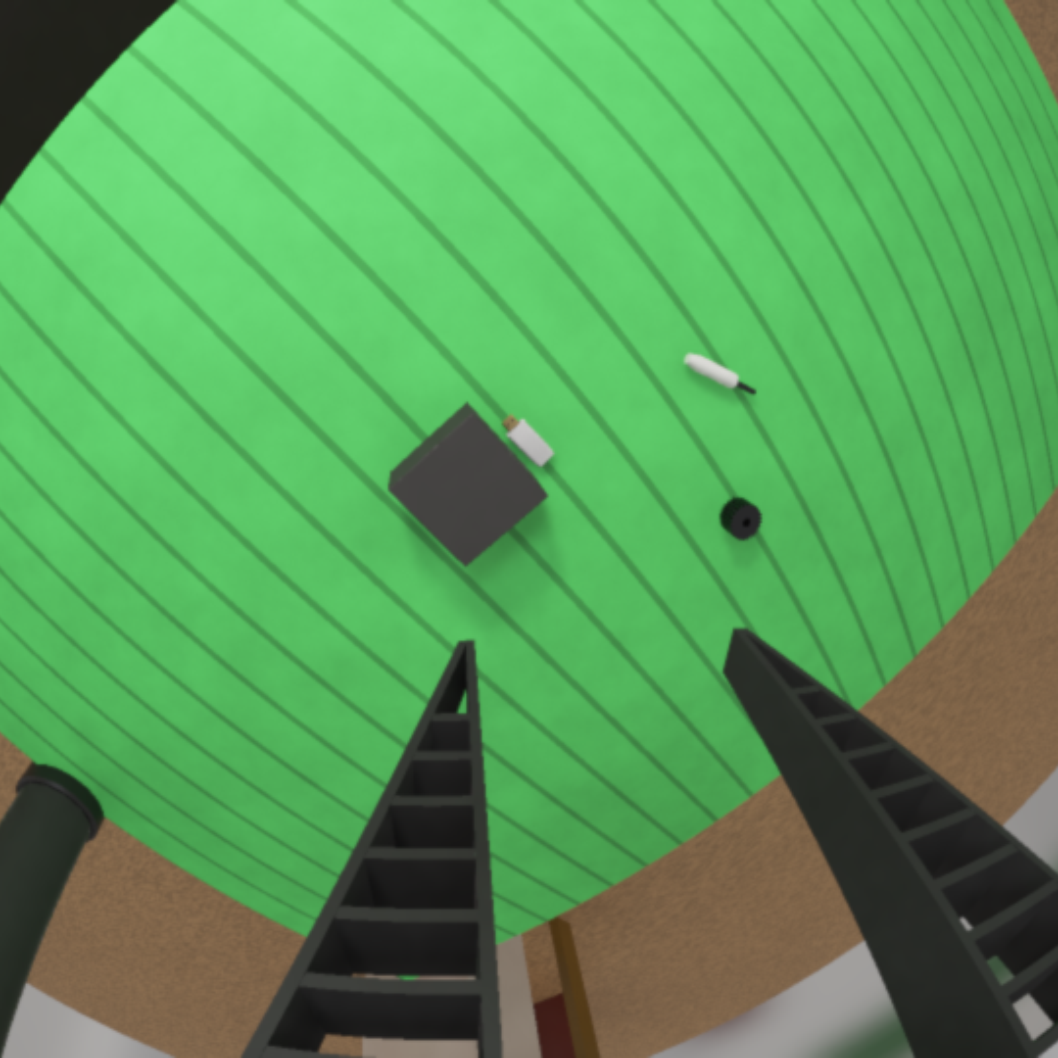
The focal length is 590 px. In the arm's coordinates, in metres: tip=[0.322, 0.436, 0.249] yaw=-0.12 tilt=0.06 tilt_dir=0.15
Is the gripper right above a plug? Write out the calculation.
Plug: pixel (528, 439)
Where the gripper would land: (500, 458)
Gap right in the picture: about 0.020 m
Gap up in the picture: about 0.002 m
Picture right, in the arm's axes = (cos(yaw), sin(yaw)) = (cos(-0.12), sin(-0.12)) = (0.993, -0.120)
Picture up, in the arm's axes = (-sin(yaw), cos(yaw)) = (0.120, 0.993)
Move = gap right * picture right + gap up * picture up = 0.020 * (0.993, -0.120) + 0.002 * (0.120, 0.993) = (0.020, 0.000) m
New position = tip + move = (0.322, 0.436) + (0.020, 0.000) = (0.342, 0.436) m
Length of the move = sqrt(0.020^2 + 0.000^2) = 0.02000 m
Lined up (within 0.02 m)? 0.02000 >= 0.02, so no
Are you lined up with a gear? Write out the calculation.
Gear: pixel (741, 518)
Where the gripper would land: (500, 458)
Gap right in the picture: about 0.161 m
Gap up in the picture: about -0.045 m
Picture right, in the arm's axes = (cos(yaw), sin(yaw)) = (cos(-0.12), sin(-0.12)) = (0.993, -0.120)
Picture up, in the arm's axes = (-sin(yaw), cos(yaw)) = (0.120, 0.993)
Move = gap right * picture right + gap up * picture up = 0.161 * (0.993, -0.120) + (-0.045) * (0.120, 0.993) = (0.154, -0.064) m
New position = tip + move = (0.322, 0.436) + (0.154, -0.064) = (0.476, 0.372) m
Length of the move = sqrt(0.154^2 + (-0.064)^2) = 0.167 m
Lined up (within 0.02 m)? 0.167 >= 0.02, so no
